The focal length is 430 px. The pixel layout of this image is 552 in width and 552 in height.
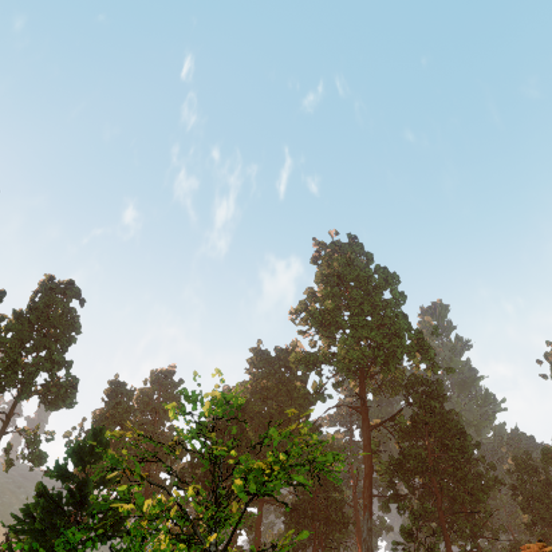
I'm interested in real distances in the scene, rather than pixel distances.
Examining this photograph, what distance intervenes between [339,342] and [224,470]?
18010mm

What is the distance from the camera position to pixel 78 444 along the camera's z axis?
25365 mm

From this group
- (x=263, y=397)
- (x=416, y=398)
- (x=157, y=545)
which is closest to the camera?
(x=157, y=545)

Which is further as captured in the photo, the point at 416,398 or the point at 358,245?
the point at 358,245

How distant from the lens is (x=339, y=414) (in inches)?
2822

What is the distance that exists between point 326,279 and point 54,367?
3603cm

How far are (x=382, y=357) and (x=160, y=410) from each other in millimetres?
29522

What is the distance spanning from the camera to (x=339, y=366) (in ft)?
164

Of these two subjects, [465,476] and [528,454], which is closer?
[465,476]

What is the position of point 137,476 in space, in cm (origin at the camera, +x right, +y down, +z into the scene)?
(-555, 804, 1699)

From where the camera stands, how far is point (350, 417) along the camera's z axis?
72.9 meters

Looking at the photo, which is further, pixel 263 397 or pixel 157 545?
pixel 263 397

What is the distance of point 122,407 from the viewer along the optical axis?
164ft

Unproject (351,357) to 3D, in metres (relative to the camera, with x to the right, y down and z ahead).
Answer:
(8.41, 9.16, 47.77)

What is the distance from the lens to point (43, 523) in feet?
72.1

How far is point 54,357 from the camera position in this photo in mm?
41946

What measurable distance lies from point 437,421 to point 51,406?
41.6 m

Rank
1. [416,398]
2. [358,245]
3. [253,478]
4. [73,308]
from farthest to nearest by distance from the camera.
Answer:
[358,245]
[416,398]
[73,308]
[253,478]

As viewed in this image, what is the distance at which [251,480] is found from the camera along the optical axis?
14.2 meters

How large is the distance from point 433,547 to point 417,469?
22.3 ft

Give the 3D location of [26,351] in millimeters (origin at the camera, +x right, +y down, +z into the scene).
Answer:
(-23738, 7282, 40442)

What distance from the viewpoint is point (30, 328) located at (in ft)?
144

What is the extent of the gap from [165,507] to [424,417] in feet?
135
